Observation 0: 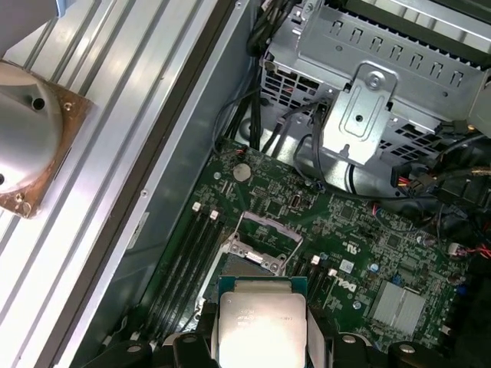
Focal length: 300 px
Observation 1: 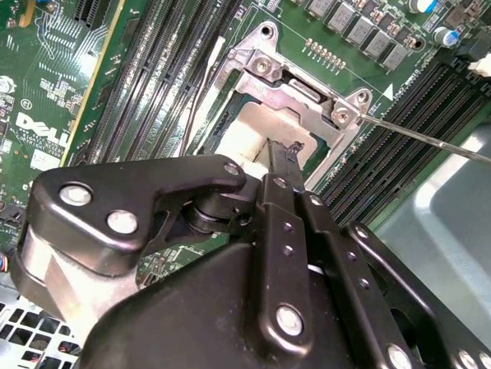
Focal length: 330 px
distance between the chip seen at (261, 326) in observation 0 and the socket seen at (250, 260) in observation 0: 180 mm.
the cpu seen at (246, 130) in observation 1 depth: 158 mm.
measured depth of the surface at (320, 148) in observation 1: 167 mm.
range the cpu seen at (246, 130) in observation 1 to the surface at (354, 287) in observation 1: 96 mm.
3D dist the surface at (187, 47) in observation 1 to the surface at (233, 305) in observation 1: 117 mm.
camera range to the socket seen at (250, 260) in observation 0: 324 mm.
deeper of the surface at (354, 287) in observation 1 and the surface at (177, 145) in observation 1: The surface at (177, 145) in observation 1.
